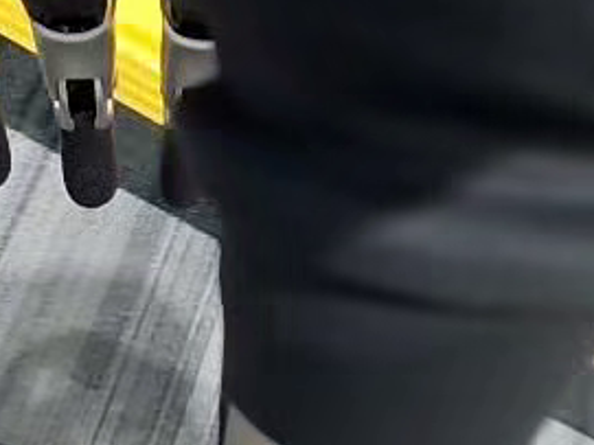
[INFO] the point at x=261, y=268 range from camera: 6 centimetres
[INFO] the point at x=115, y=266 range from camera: 59 centimetres
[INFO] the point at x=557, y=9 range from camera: 5 centimetres
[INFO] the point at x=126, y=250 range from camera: 60 centimetres
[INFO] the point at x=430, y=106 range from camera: 6 centimetres
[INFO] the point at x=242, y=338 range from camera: 7 centimetres
